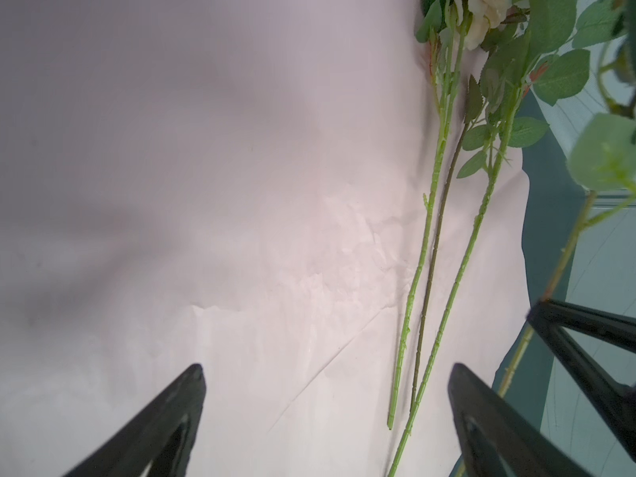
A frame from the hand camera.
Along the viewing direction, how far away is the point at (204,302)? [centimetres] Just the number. 16.7
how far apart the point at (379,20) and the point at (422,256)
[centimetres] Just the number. 20.5
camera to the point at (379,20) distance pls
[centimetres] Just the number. 21.5
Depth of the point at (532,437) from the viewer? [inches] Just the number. 2.5
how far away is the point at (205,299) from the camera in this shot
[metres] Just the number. 0.167
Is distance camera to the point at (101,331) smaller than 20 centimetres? Yes
